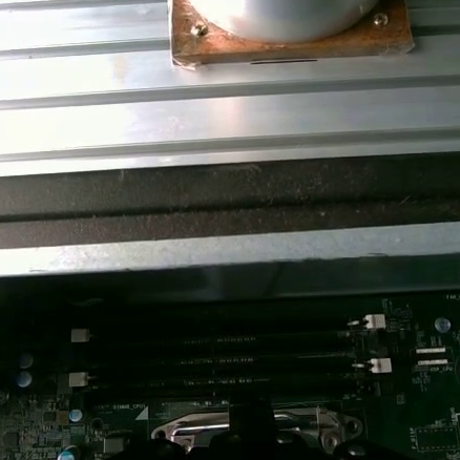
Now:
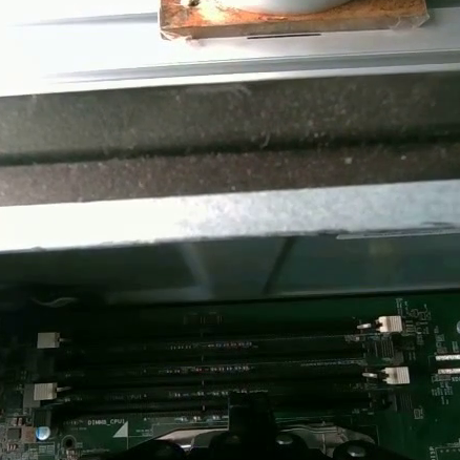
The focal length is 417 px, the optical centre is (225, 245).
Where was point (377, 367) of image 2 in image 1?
[364, 358]
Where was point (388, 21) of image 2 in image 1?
[377, 49]
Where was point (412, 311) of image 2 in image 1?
[395, 310]
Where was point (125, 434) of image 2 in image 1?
[146, 417]
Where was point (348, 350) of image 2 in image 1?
[339, 344]
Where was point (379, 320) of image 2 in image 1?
[366, 318]
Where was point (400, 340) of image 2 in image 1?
[385, 336]
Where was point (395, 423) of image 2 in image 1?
[380, 407]
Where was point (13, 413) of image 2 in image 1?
[48, 399]
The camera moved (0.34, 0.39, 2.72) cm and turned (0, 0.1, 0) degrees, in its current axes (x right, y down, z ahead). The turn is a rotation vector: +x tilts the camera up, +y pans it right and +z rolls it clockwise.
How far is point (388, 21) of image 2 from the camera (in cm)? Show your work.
In image 1: (377, 49)
Lens distortion: small
Without the rotation = (377, 49) rotated by (0, -0.1, 0) degrees = (376, 49)
Shift in y = 49 - 21 = 28 px
Pixels from centre = 49 - 245 = -196 px
Depth = (focal length * move down - pixels from centre * move ahead) / shift = (417 * 0.39 - (-196) * 2.72) / 28 = (162.63 - (-533.12)) / 28 = 695.75 / 28 = 24.8 cm
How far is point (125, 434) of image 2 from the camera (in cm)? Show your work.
In image 1: (146, 417)
Lens distortion: small
Without the rotation = (146, 417) rotated by (0, -0.1, 0) degrees = (145, 417)
Shift in x = 145 - 125 = 20 px
Pixels from centre = 145 - 225 = -80 px
Depth = (focal length * move right - pixels from centre * move ahead) / shift = (417 * 0.34 - (-80) * 2.72) / 20 = (141.78 - (-217.6)) / 20 = 359.38 / 20 = 18.0 cm
